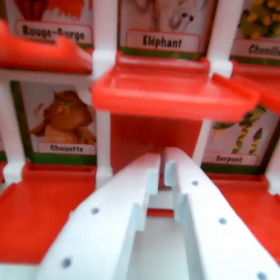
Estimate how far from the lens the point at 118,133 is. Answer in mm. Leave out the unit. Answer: 62
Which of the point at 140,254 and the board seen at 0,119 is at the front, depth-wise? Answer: board seen at 0,119
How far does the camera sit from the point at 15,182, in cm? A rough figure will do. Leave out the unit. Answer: 7
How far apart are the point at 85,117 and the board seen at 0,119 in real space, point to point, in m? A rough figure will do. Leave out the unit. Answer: 0.03
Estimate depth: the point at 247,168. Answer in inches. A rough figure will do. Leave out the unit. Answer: 3
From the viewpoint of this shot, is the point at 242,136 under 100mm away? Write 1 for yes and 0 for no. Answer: 1
